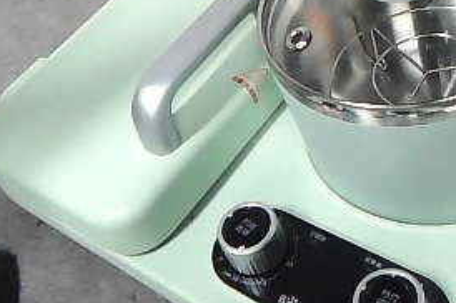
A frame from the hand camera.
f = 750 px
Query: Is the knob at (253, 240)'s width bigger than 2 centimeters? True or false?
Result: True
